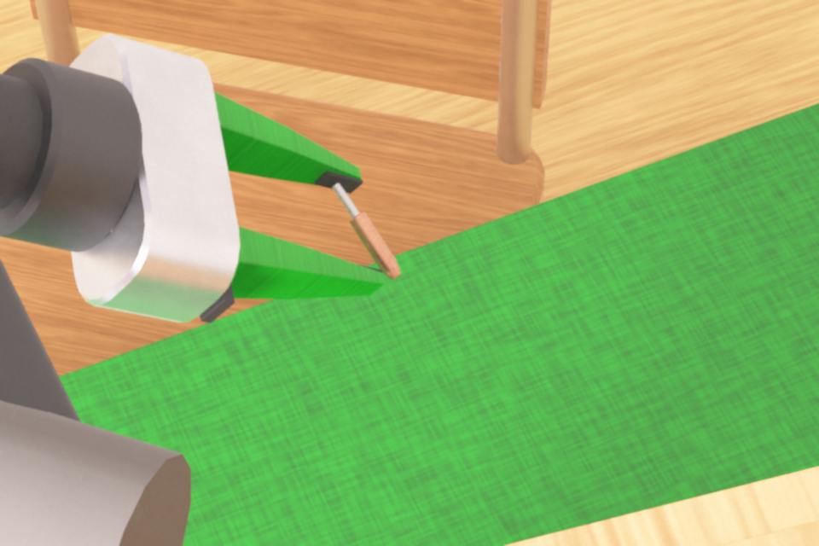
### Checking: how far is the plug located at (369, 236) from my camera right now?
101 cm

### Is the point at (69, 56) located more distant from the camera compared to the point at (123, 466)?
yep

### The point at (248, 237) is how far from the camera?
94 cm

